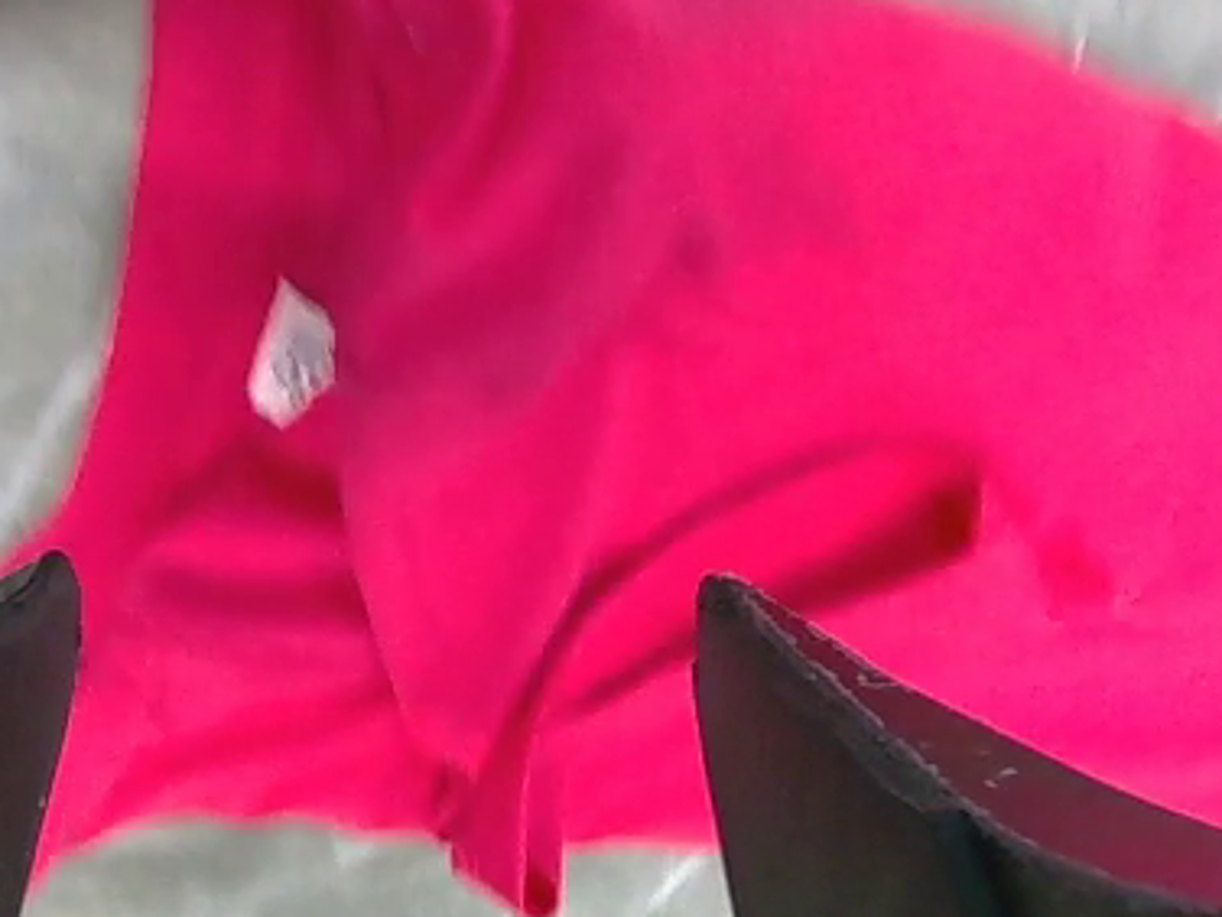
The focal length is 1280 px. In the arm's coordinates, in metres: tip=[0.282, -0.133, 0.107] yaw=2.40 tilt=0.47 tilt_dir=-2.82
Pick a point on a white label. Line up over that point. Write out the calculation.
White label: at (297, 349)
Where the gripper would land: (283, 313)
Offset right in the picture ≈ 0.002 m
Offset up in the picture ≈ -0.008 m
Picture right, in the arm's axes = (cos(yaw), sin(yaw)) = (cos(2.40), sin(2.40)) = (-0.737, 0.675)
Picture up, in the arm's axes = (-sin(yaw), cos(yaw)) = (-0.675, -0.737)
Move = offset right · picture right + offset up · picture up = 0.002 · (-0.737, 0.675) + (-0.008) · (-0.675, -0.737) = (0.004, 0.007) m
Target = tip + move = (0.282, -0.133) + (0.004, 0.007) = (0.286, -0.126) m
Distance to move = √(0.004² + 0.007²) = 0.008 m
Lined up to begin with (within 0.02 m)? 0.008 < 0.02, so yes
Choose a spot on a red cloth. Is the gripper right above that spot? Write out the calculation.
Red cloth: at (716, 258)
Where the gripper would land: (283, 313)
Offset right in the picture ≈ 0.076 m
Offset up in the picture ≈ 0.011 m
Picture right, in the arm's axes = (cos(yaw), sin(yaw)) = (cos(2.40), sin(2.40)) = (-0.737, 0.675)
Picture up, in the arm's axes = (-sin(yaw), cos(yaw)) = (-0.675, -0.737)
Move = offset right · picture right + offset up · picture up = 0.076 · (-0.737, 0.675) + 0.011 · (-0.675, -0.737) = (-0.063, 0.043) m
Target = tip + move = (0.282, -0.133) + (-0.063, 0.043) = (0.219, -0.090) m
Distance to move = √((-0.063)² + 0.043²) = 0.076 m
Lined up (within 0.02 m)? 0.076 ≥ 0.02, so no
